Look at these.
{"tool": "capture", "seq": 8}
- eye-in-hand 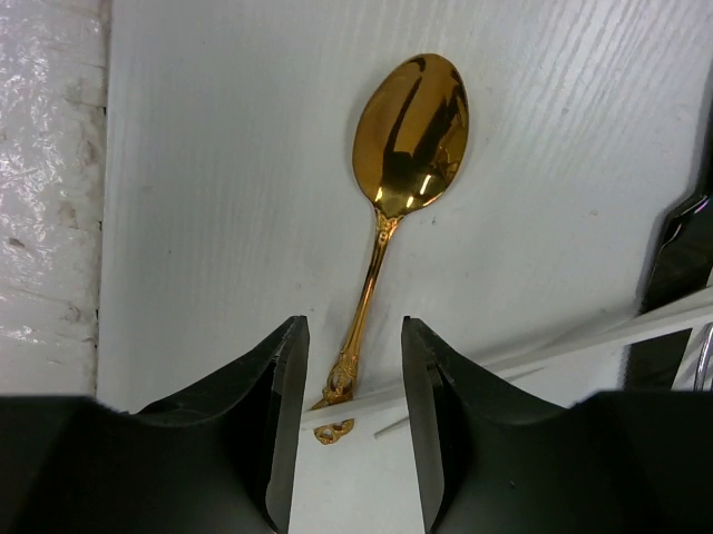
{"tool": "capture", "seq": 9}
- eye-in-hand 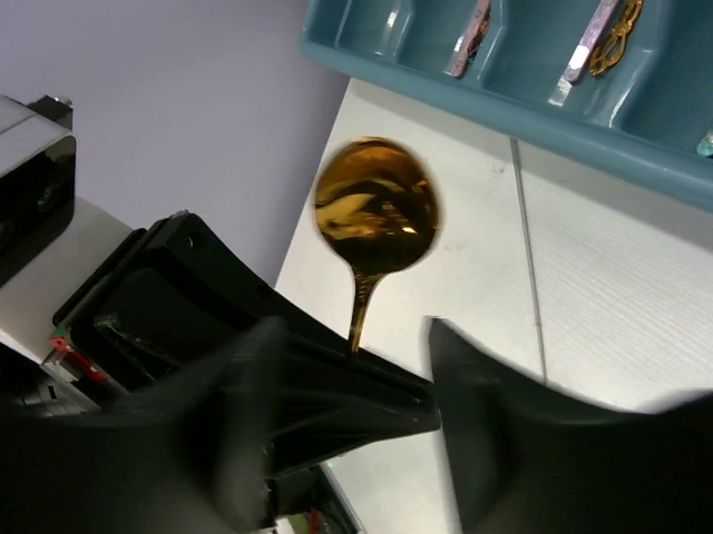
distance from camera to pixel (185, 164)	58 centimetres
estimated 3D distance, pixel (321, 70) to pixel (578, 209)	41 centimetres
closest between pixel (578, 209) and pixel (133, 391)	pixel (133, 391)
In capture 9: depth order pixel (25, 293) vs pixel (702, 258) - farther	pixel (702, 258)
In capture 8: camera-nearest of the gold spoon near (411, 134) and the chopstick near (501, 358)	the gold spoon
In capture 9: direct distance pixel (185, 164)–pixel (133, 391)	49 centimetres
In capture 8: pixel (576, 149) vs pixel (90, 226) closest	pixel (576, 149)
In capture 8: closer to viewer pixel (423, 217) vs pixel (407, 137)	pixel (407, 137)
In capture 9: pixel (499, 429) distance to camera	7 centimetres
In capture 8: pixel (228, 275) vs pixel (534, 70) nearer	pixel (534, 70)
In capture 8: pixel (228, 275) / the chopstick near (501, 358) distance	11 centimetres
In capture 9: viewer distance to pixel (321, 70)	60 centimetres
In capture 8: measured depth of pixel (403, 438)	20 centimetres
